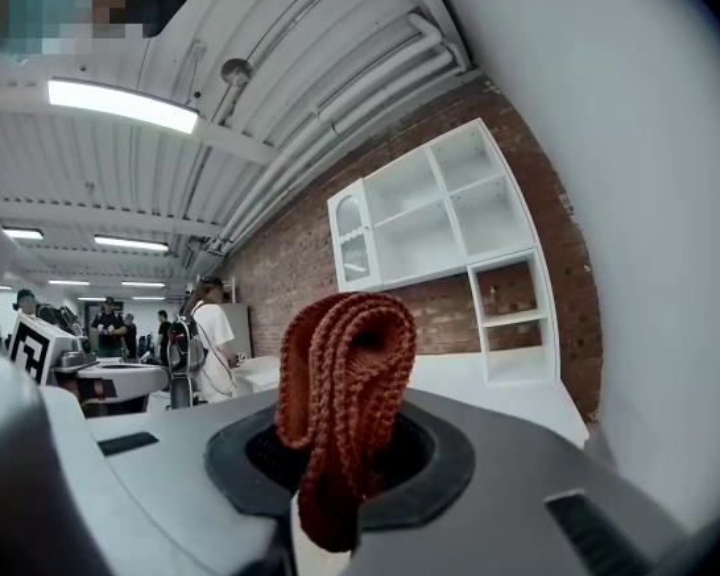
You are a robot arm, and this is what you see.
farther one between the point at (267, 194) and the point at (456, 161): point at (267, 194)
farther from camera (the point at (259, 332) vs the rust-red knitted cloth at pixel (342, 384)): point at (259, 332)
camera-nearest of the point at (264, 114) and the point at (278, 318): point at (264, 114)
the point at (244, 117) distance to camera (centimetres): 129
